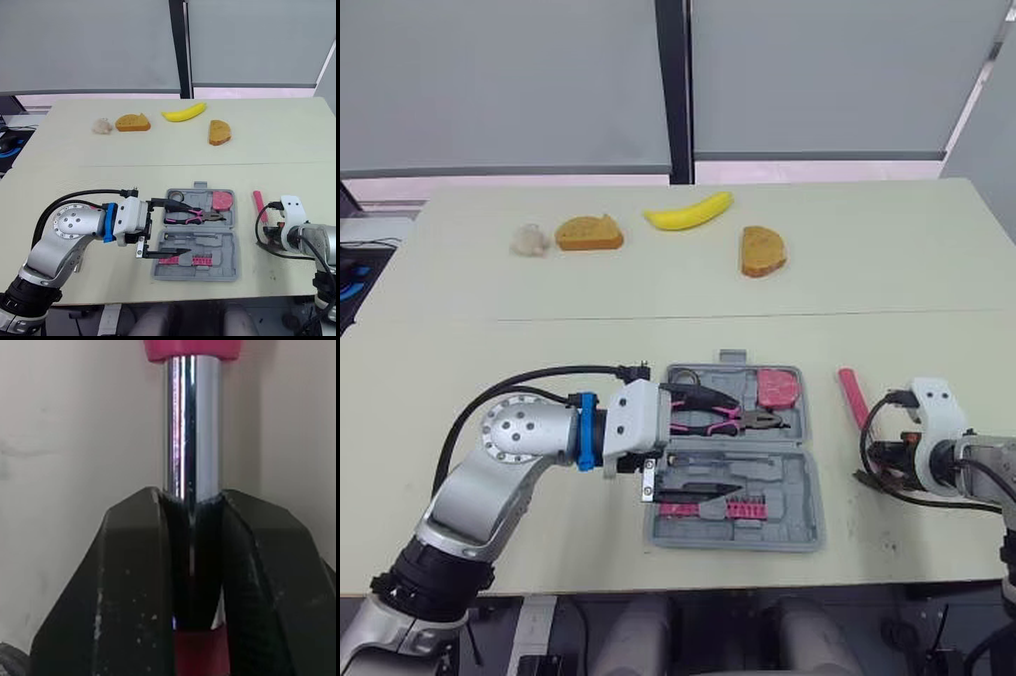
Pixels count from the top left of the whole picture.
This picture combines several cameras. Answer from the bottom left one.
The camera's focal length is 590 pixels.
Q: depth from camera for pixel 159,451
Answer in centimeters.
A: ~10.6 cm
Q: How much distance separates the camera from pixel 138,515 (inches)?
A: ~3.3 in
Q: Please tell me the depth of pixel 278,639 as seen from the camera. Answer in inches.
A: ~2.6 in
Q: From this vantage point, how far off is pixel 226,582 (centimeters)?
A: ~9.2 cm
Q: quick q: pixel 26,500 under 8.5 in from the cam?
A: yes
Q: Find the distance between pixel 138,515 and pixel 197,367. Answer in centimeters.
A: ~2.7 cm
